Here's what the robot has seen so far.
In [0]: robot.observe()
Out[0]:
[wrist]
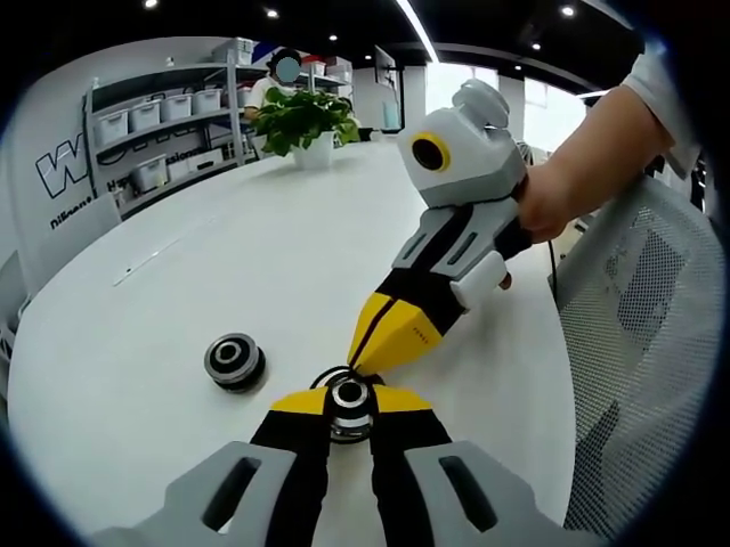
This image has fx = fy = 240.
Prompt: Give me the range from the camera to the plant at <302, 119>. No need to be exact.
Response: 61 centimeters.

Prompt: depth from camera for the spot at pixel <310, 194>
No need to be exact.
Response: 49 centimeters.

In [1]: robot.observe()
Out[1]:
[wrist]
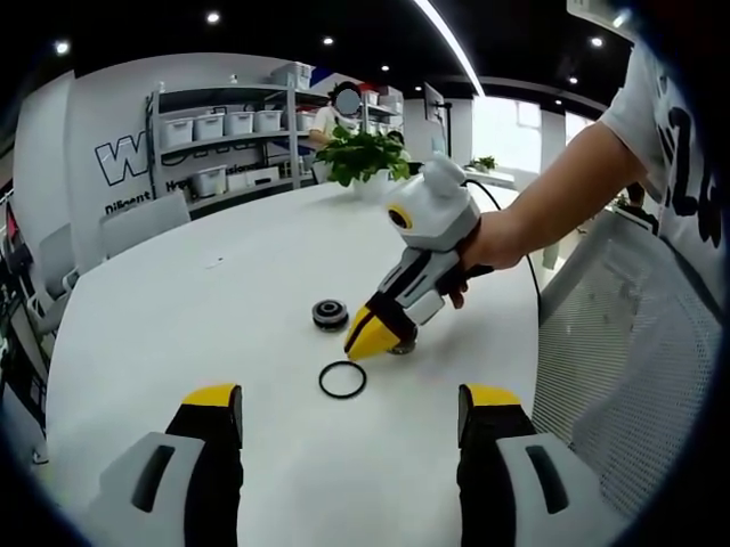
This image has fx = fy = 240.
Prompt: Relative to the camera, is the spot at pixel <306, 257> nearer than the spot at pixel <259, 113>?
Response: Yes.

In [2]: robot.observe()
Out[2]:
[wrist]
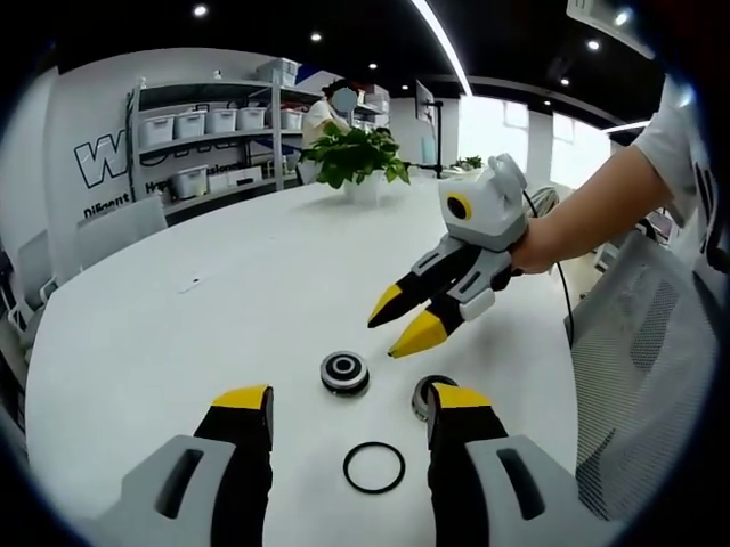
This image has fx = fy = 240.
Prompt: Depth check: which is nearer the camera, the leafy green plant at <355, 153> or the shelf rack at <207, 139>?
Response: The leafy green plant.

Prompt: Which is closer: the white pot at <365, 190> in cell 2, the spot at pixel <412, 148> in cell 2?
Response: The white pot at <365, 190> in cell 2.

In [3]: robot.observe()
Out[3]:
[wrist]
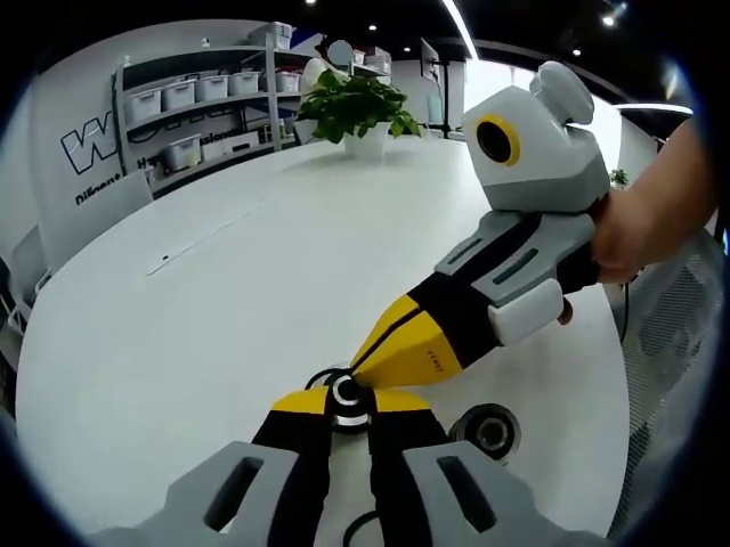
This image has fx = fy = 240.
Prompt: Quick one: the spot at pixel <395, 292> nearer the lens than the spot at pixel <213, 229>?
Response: Yes.

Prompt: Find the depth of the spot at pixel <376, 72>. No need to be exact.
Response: 307 centimeters.

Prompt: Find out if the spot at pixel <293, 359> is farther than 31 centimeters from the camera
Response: No.

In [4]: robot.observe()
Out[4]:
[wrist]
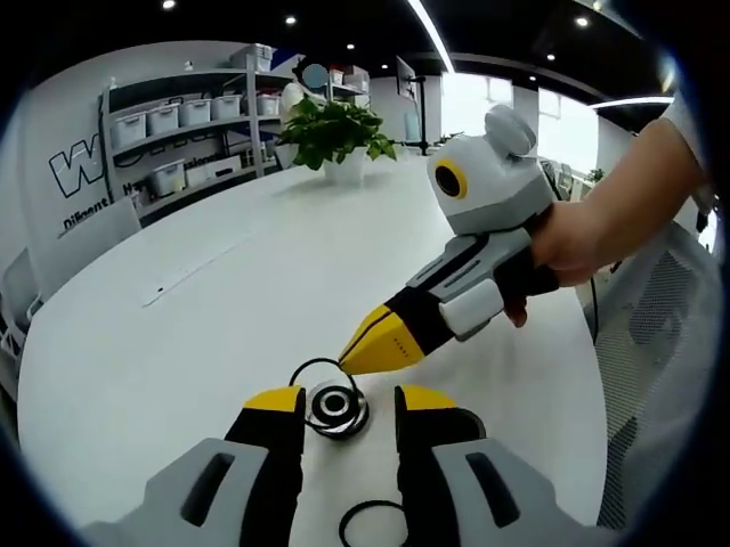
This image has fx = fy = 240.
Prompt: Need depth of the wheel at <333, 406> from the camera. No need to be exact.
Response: 14 centimeters.

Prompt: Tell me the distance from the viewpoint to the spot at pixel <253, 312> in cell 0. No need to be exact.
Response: 20 centimeters.

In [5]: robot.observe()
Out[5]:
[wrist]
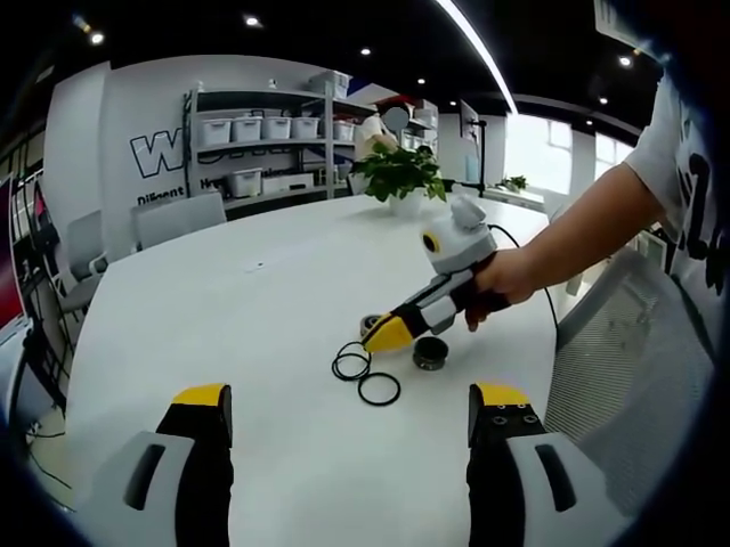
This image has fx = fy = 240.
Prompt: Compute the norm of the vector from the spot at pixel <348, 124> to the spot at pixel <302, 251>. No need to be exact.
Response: 269 centimeters.

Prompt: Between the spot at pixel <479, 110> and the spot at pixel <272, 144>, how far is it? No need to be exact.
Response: 515 centimeters.

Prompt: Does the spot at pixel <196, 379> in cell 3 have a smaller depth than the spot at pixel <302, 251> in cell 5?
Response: Yes.

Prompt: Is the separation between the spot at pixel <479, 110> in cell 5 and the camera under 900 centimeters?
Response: Yes.

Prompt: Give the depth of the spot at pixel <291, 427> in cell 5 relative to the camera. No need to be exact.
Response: 19 centimeters.

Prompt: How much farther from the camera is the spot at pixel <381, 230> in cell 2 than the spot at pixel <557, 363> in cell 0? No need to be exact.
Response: 44 centimeters.

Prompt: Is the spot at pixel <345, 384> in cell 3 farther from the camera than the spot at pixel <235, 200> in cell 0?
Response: No.

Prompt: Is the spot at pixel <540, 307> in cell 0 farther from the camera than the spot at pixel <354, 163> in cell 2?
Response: No.

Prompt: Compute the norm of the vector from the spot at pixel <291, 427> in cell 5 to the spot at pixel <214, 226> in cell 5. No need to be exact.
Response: 100 centimeters.

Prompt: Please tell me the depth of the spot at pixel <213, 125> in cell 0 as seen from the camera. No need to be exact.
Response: 203 centimeters.

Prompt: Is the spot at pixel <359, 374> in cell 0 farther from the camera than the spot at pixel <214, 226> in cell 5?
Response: No.

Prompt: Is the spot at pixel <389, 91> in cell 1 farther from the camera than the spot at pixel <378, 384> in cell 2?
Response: Yes.

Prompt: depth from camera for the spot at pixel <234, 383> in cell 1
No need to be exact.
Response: 20 centimeters.

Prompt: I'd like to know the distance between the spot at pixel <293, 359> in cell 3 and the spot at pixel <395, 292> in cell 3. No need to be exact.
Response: 11 centimeters.

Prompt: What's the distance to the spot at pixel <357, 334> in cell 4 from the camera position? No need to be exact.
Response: 15 centimeters.

